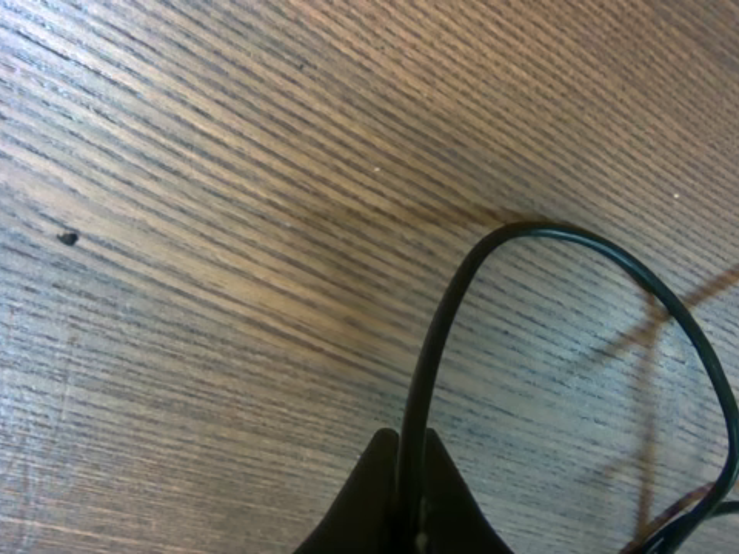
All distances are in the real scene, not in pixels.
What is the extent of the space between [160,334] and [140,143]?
0.121ft

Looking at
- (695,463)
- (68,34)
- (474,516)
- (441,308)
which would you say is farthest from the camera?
(695,463)

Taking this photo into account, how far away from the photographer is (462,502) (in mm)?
64

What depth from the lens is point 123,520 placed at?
0.367ft

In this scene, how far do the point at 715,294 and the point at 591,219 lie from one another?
0.149ft

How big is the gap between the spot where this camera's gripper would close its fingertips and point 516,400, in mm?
41

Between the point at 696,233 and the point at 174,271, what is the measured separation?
123 millimetres

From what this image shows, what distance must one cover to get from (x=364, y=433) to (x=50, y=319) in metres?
0.068

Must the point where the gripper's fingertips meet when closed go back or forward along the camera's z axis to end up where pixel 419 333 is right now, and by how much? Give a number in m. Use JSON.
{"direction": "forward", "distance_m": 0.018}

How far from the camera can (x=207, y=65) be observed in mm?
93

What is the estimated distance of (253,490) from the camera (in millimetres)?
116

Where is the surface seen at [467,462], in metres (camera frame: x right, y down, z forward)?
(0.025, 0.047, 0.124)

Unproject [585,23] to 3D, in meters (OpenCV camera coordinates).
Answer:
(0.046, -0.054, 0.102)

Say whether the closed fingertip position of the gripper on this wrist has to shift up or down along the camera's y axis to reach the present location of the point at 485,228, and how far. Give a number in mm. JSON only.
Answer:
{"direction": "up", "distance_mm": 45}

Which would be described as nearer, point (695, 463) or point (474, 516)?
point (474, 516)

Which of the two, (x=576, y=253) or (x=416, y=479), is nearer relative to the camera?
(x=416, y=479)

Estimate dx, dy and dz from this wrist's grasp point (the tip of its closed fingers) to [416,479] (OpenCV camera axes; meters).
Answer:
(0.000, -0.004, -0.022)

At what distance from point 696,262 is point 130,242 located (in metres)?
0.132

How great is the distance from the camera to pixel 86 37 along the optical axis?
89mm

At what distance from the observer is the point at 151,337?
0.103 metres

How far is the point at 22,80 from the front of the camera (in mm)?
89

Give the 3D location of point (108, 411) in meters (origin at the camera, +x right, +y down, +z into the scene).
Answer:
(-0.053, 0.027, 0.105)

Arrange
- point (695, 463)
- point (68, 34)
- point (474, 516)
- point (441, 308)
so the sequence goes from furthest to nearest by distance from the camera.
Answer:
point (695, 463) → point (441, 308) → point (68, 34) → point (474, 516)

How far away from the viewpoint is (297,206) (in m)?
0.102

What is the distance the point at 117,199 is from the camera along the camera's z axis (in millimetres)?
96

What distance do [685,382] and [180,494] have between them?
132 mm
